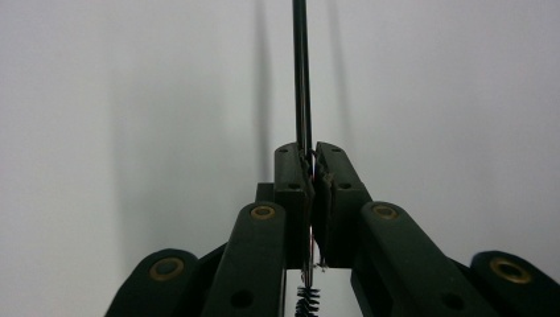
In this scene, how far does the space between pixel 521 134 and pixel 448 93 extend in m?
0.049

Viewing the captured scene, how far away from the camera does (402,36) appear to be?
18.1cm

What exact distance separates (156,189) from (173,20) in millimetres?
113

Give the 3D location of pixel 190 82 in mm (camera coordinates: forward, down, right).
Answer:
(186, -50, -58)

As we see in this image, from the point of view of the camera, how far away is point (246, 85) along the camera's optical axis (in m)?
0.184

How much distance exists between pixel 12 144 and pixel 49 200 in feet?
0.152

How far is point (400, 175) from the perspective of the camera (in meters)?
0.174

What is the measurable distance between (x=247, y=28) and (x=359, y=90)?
8.3 centimetres

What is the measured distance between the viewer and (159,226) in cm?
17.9

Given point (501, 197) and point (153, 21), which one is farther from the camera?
point (153, 21)

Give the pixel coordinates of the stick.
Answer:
(301, 73)

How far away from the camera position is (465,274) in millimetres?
60

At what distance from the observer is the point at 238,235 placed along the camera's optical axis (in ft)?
0.214

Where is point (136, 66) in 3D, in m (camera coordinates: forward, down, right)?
(0.189, -0.061, -0.095)

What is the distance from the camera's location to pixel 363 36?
0.597ft

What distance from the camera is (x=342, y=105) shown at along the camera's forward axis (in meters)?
0.179
